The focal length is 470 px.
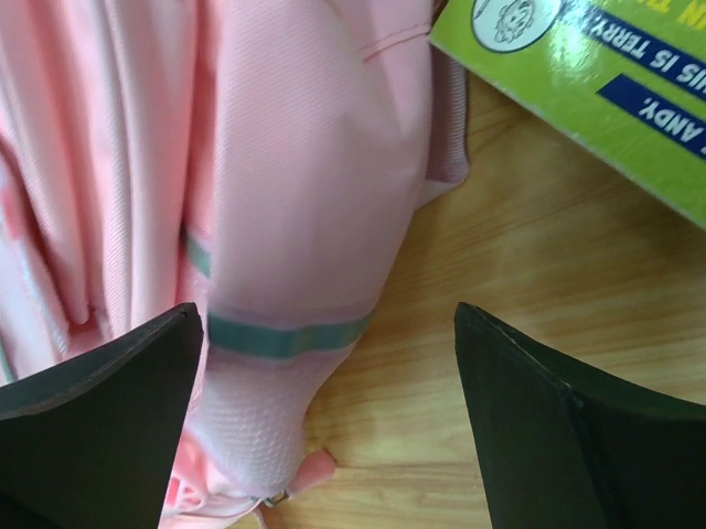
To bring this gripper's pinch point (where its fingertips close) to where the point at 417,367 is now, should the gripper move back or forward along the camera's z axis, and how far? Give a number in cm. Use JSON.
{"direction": "forward", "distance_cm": 4.4}

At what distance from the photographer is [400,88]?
0.14 metres

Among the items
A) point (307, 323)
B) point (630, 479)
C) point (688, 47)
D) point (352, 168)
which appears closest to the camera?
point (630, 479)

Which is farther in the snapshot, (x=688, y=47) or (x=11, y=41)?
(x=11, y=41)

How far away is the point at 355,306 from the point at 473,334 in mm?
45

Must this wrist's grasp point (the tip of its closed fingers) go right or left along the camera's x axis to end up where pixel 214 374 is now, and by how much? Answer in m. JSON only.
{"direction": "left", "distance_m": 0.031}

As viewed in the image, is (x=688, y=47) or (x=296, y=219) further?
(x=296, y=219)

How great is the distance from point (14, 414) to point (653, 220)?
164 millimetres

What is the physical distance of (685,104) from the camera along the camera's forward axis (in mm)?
104

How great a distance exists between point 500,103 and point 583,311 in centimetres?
7.6

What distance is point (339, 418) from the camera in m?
0.22

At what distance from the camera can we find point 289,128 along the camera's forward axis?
0.409ft

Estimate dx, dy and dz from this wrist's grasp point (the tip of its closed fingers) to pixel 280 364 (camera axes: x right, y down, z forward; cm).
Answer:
(-1.0, 1.5, 0.6)

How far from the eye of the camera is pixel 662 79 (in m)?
0.11

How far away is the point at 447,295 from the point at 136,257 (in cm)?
11.3

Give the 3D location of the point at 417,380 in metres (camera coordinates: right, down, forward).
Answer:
(0.026, 0.047, 0.193)

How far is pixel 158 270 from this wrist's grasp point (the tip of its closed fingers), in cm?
5.4

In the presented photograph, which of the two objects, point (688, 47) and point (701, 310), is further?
point (701, 310)

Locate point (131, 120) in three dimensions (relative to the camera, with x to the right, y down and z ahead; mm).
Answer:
(-66, -43, 137)

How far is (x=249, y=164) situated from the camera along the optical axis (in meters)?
0.13

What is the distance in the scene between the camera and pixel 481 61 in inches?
5.03

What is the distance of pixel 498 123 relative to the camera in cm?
16.9

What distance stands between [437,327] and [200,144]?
110 millimetres

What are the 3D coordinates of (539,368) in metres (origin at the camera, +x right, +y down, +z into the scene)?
(0.036, 0.020, 0.094)

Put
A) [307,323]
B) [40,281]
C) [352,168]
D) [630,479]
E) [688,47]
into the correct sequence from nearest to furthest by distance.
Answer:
[630,479] → [688,47] → [352,168] → [307,323] → [40,281]

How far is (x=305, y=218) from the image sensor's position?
0.13 meters

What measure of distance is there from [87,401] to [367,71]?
0.10 metres
